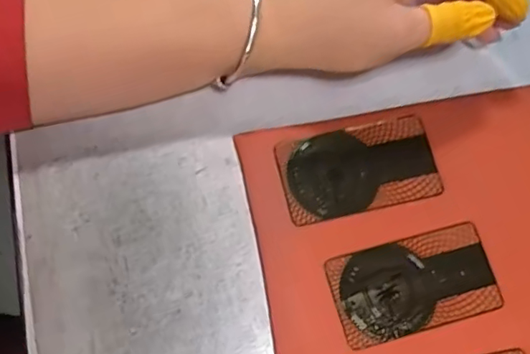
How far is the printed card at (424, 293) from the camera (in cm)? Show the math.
Edge pixels: (335, 307), (489, 262)
Actual size ≈ 8.4 cm
Apparent size = √((489 - 335)² + (307 - 262)²) = 160 px
Focal length ≈ 560 px
Depth = focal length · actual size / apparent size = 560 · 8.4 / 160 = 29.4 cm
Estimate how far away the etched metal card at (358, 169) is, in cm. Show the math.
Edge pixels: (283, 188), (432, 152)
Actual size ≈ 8.4 cm
Apparent size = √((432 - 283)² + (188 - 152)²) = 153 px
Depth = focal length · actual size / apparent size = 560 · 8.4 / 153 = 30.7 cm
